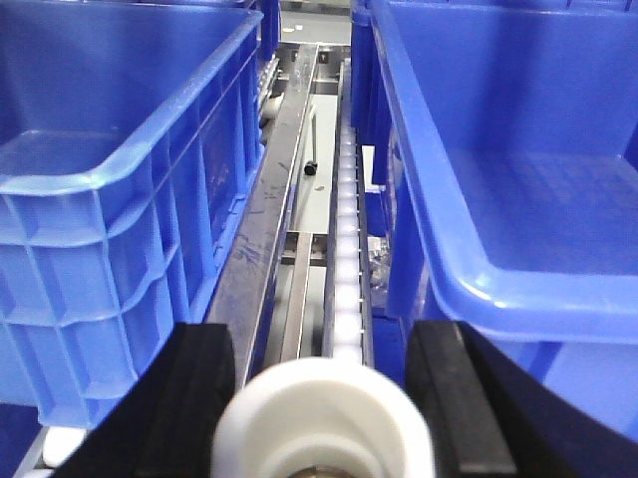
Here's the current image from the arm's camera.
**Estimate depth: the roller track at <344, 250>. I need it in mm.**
Somewhere near 476 millimetres.

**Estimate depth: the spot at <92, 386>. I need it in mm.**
Somewhere near 272 millimetres.

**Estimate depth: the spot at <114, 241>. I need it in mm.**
Somewhere near 230 millimetres.

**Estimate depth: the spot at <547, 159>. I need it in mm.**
Somewhere near 583 millimetres.

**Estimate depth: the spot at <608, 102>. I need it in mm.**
Somewhere near 557 millimetres.

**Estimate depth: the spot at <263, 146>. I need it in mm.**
Somewhere near 600 millimetres.

